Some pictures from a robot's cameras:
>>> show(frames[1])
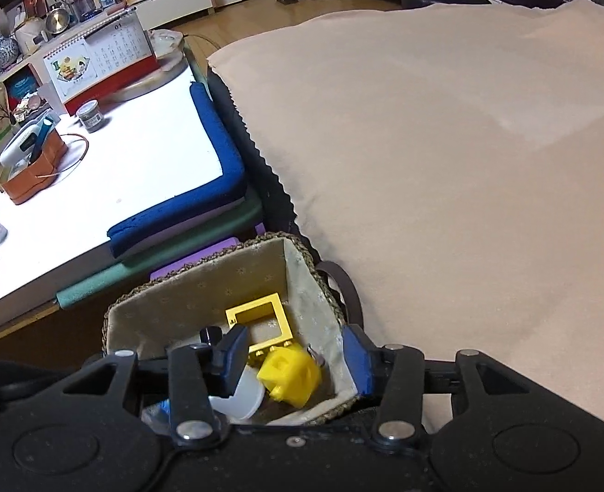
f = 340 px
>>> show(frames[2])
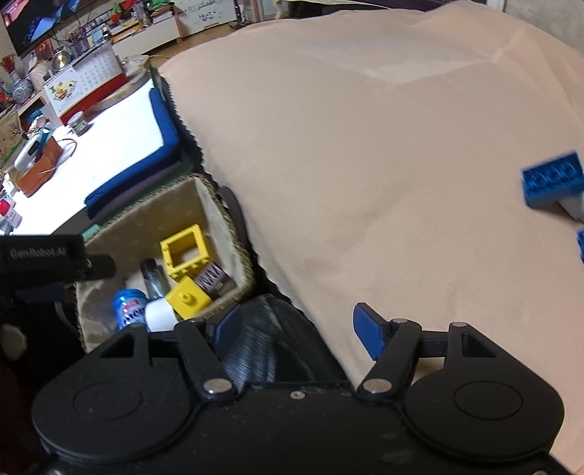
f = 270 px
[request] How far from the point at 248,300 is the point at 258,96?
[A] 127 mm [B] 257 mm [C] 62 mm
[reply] B
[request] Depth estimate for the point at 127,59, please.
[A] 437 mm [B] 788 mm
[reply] B
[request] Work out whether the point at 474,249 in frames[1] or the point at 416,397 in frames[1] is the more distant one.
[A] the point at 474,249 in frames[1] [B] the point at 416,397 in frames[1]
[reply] A
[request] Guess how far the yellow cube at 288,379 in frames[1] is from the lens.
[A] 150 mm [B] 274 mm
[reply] B
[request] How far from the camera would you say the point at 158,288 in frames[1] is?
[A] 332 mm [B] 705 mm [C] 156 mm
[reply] A
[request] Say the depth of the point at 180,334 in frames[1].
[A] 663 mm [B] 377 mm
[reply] B
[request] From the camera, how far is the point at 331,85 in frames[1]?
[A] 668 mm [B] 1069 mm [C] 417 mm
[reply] C
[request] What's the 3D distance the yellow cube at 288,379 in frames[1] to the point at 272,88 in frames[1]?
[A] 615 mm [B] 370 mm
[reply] B
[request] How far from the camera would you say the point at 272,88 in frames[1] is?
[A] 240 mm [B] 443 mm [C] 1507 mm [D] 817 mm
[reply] B
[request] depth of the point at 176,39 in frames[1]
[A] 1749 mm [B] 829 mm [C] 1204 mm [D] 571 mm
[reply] B
